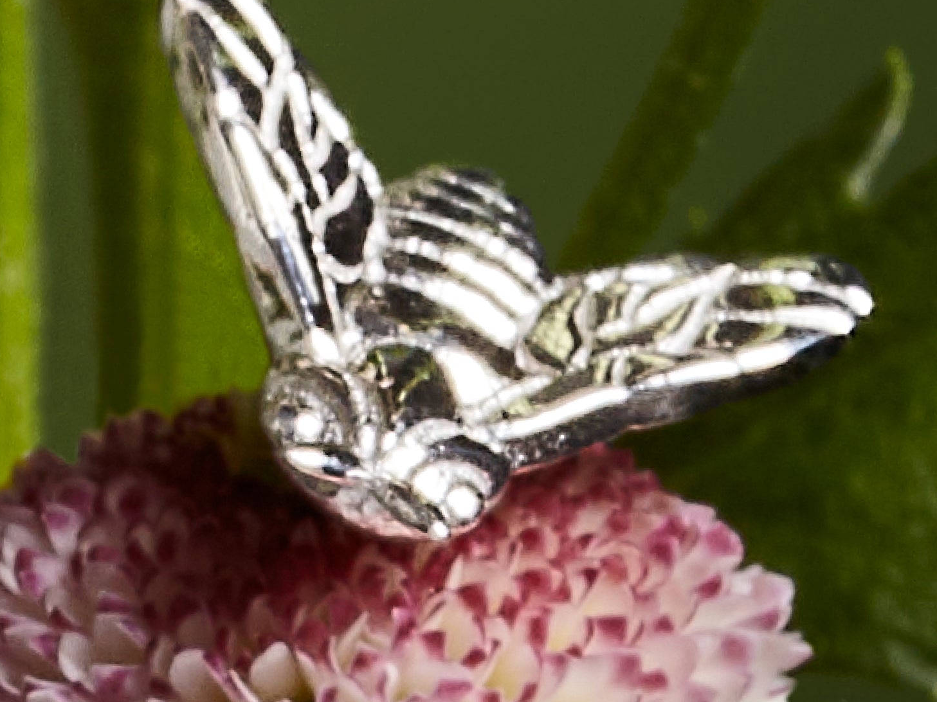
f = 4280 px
Measure the silver bee earring at <445, 296> to the pink and white pompom flower at <328, 701>, straight line.
~0.9 cm
Assess if pixel <645, 177> is at a larger distance from the camera than the pink and white pompom flower at <328, 701>. True or false?
True
At what distance from the camera does the silver bee earring at <445, 296> appear?
About 8.6 cm from the camera.
Give the depth of pixel <452, 660> relative to the camera.
The depth is 8.4 cm.
What is the distance between the camera and pixel <285, 523>?
Depth: 8.7 cm.
What depth does the camera see pixel <433, 452> at?
Pixel <433, 452> sits about 8.3 cm away.
